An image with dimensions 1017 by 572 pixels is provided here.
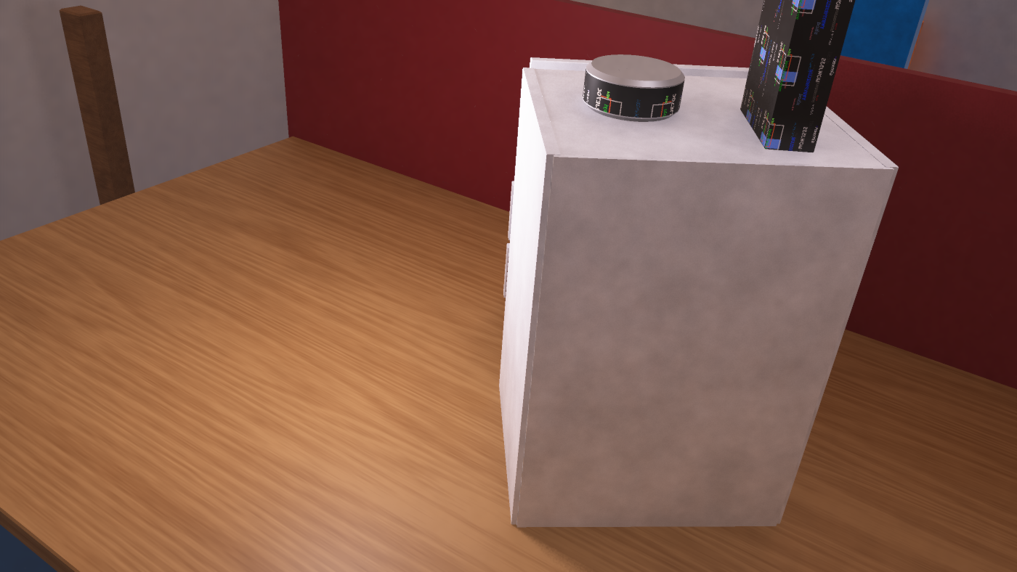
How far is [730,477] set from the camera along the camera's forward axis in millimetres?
797

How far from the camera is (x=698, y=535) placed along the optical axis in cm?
82.0

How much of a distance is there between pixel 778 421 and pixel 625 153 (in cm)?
31.0

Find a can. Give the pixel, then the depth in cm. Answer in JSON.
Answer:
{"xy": [633, 88], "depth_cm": 67.3}

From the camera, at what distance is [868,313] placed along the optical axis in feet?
3.74

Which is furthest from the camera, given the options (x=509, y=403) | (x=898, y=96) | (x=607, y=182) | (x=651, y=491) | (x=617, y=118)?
(x=898, y=96)

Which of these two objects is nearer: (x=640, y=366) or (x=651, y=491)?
(x=640, y=366)

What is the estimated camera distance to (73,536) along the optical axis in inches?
30.28

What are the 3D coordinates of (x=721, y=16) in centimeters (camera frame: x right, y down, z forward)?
(99.9, -126.4, 385.3)

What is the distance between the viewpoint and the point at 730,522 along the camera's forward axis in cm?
83.0

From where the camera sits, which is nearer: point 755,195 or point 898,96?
point 755,195

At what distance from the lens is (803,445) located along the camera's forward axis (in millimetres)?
786

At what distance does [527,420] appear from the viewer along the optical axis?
743mm

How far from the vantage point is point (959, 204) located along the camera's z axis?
101.9 cm

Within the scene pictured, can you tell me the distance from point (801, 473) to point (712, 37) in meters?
0.58

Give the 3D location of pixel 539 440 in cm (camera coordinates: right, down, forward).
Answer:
(2.8, 14.2, 75.6)

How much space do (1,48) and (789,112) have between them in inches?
100.43

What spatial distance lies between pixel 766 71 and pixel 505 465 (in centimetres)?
47.8
